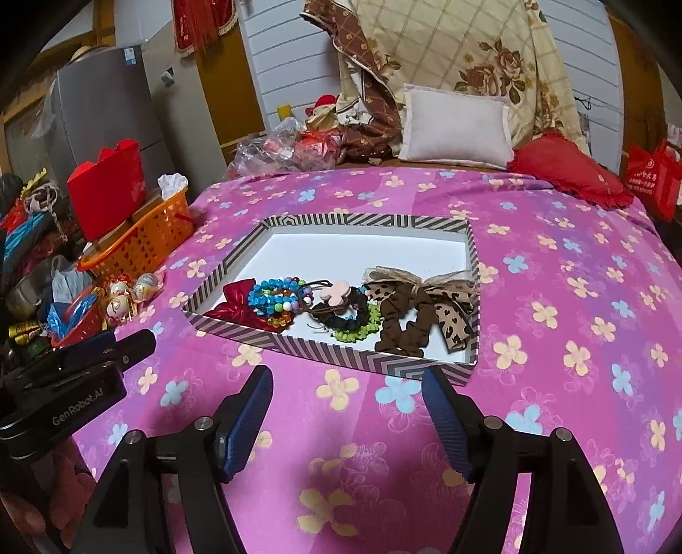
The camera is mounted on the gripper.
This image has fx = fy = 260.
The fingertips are 9.3 cm off the bed.
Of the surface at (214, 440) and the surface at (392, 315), the surface at (214, 440) is higher.
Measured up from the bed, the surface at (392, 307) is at 2.2 cm.
